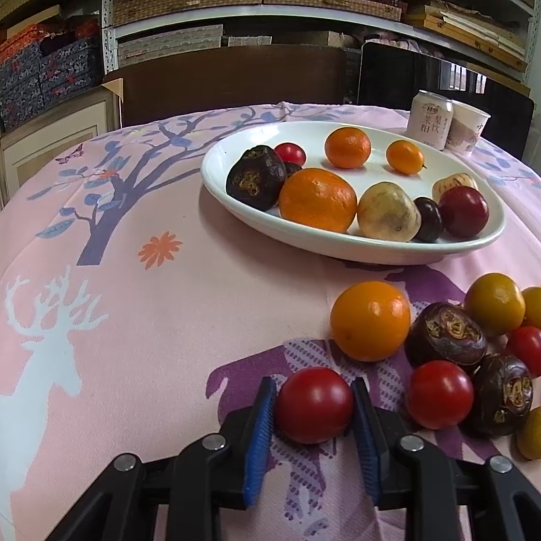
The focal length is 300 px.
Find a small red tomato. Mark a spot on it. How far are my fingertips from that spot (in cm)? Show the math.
Where the fingertips would meet: pixel (311, 392), depth ≈ 13.1 cm
Small red tomato: pixel (314, 405), depth ≈ 10.3 cm
Ahead = object depth - fingertip depth = 10.3 - 13.1 = -2.8 cm
Right of the fingertips ≈ 0.1 cm
Down from the fingertips ≈ -0.2 cm
Straight-line distance = √(ahead² + right² + down²) = √((-2.8)² + 0.1² + (-0.2)²) = 2.8 cm
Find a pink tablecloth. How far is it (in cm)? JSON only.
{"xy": [124, 248], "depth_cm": 18.1}
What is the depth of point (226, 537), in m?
0.086
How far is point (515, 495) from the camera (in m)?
0.052
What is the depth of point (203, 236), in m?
0.190
